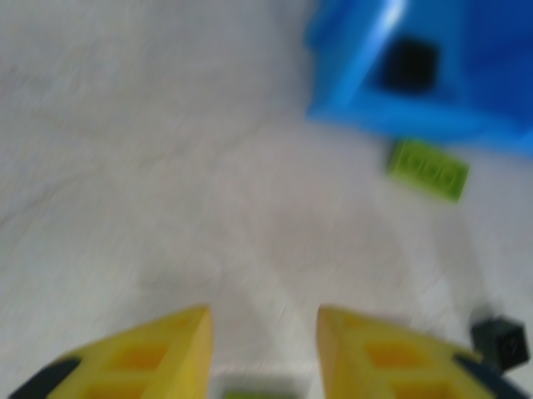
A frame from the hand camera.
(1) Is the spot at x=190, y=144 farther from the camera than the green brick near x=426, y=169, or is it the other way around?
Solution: green brick near x=426, y=169
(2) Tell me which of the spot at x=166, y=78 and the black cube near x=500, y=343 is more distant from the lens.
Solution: black cube near x=500, y=343
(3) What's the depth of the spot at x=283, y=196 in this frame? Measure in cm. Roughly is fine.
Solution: 24
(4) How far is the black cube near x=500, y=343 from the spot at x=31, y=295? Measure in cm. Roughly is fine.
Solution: 34
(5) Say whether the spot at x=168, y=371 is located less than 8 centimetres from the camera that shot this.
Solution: Yep
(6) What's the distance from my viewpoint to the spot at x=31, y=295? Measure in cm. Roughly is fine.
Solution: 20
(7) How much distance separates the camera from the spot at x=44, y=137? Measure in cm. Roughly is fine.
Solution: 20
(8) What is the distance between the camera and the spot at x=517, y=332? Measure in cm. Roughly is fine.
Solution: 26
